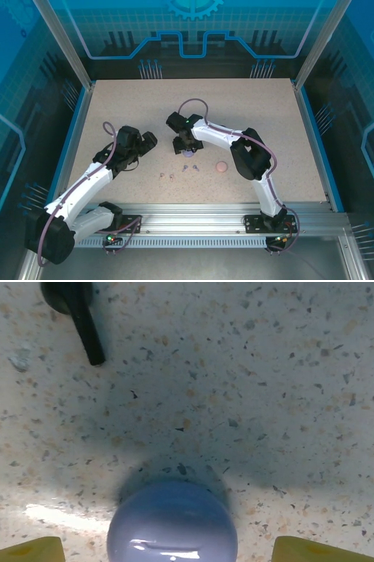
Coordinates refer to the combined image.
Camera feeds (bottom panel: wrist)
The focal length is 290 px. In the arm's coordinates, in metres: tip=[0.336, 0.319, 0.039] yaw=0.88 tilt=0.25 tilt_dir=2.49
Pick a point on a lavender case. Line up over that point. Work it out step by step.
Lavender case: pixel (171, 540)
Where the gripper would land: (167, 541)
Offset right in the picture ≈ 0.001 m
Offset up in the picture ≈ 0.000 m
Picture right, in the arm's axes = (cos(yaw), sin(yaw)) = (cos(0.88), sin(0.88)) = (0.637, 0.771)
Picture up, in the arm's axes = (-sin(yaw), cos(yaw)) = (-0.771, 0.637)
Move = offset right × picture right + offset up × picture up = 0.001 × (0.637, 0.771) + 0.000 × (-0.771, 0.637) = (0.001, 0.001) m
New position = tip + move = (0.336, 0.319) + (0.001, 0.001) = (0.337, 0.320) m
Distance to move = √(0.001² + 0.001²) = 0.001 m
Already lined up (within 0.02 m)? 0.001 < 0.02, so yes
